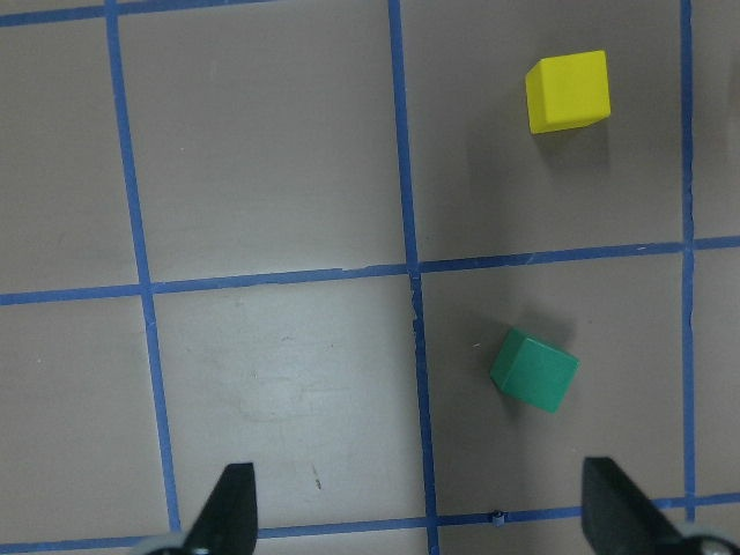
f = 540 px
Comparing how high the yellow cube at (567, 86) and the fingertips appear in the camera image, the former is higher.
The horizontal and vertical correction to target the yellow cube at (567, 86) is 135 millimeters right and 177 millimeters up.
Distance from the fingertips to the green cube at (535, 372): 300 millimeters.
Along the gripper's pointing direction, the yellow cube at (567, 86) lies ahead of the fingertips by 275 millimeters.
